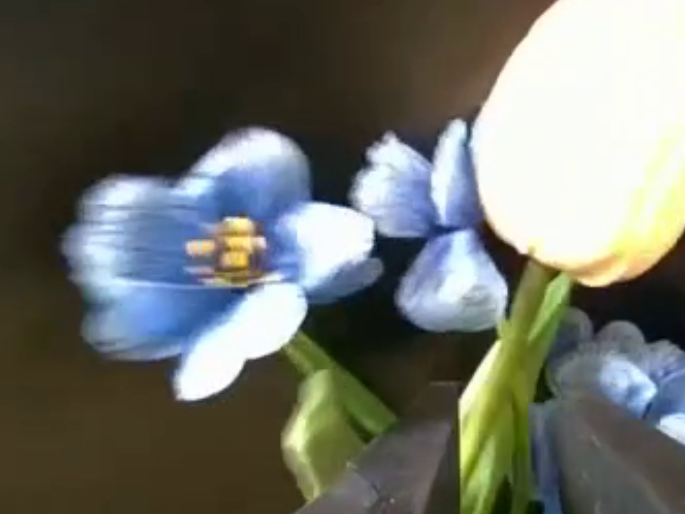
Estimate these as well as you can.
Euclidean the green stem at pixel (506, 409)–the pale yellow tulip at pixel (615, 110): 2 inches
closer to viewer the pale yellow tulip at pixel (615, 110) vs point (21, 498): the pale yellow tulip at pixel (615, 110)
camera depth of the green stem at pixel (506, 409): 4 inches
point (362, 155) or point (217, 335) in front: point (217, 335)
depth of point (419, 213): 4 inches
